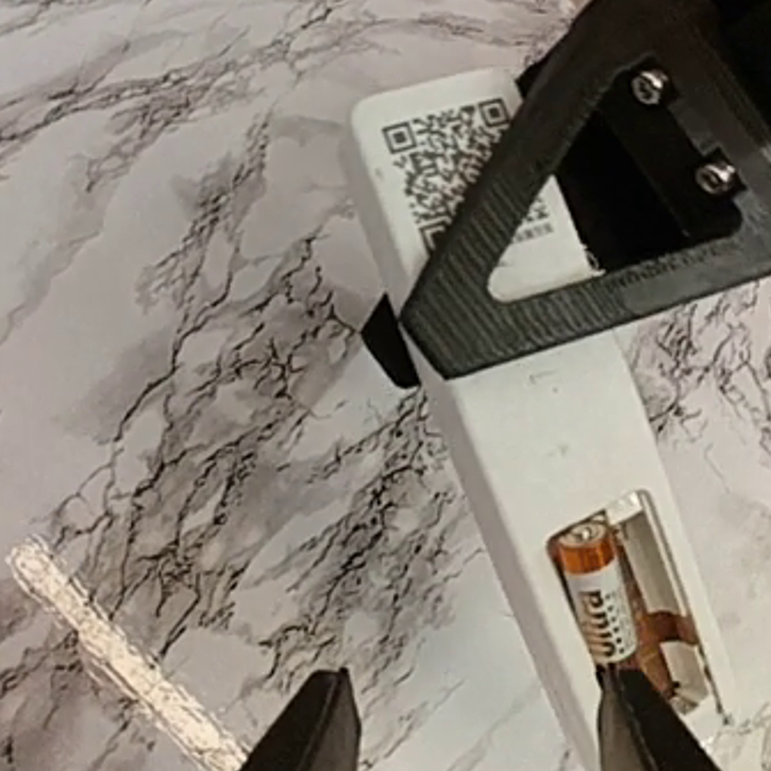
Reading across the image the way English is read, which one comes earlier, the seated battery at pixel (590, 574) or the QR label at pixel (445, 159)?
Answer:
the QR label
To spot the seated battery at pixel (590, 574) near the beginning of an edge-to-edge sweep of the photo, should the sweep begin at the right or left edge?
Answer:
right
